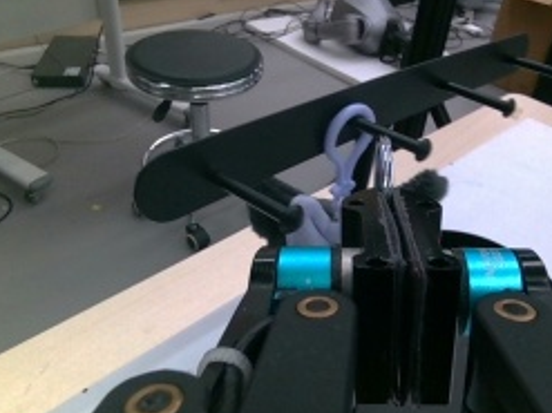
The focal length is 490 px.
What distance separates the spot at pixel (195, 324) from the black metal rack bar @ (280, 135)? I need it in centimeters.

20.6

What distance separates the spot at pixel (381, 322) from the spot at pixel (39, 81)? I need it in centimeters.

217.8

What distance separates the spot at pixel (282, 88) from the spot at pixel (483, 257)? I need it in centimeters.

209.1

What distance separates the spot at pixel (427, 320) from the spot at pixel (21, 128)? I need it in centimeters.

191.4

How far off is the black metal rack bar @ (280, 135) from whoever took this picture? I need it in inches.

7.0

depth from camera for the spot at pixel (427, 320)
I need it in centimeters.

7.9

